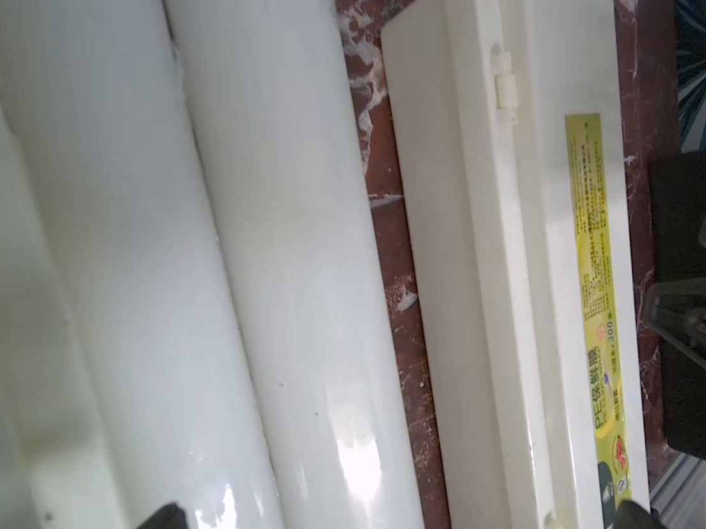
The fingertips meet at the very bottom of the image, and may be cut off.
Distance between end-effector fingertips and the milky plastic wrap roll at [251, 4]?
About 158 millimetres.
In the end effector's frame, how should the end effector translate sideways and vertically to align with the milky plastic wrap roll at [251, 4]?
Left by 51 millimetres, up by 100 millimetres.
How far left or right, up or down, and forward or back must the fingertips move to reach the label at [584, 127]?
Right by 96 millimetres, up by 53 millimetres, forward by 167 millimetres.
